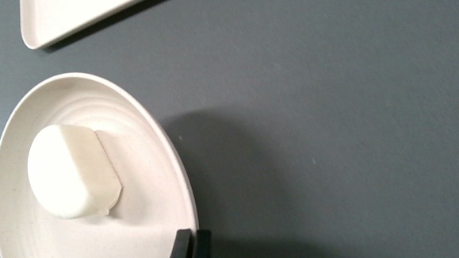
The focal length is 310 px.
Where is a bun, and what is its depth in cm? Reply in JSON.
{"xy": [71, 172], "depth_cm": 18.9}
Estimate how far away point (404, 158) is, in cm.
17.1
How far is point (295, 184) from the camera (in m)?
0.20
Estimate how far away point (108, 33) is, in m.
0.30
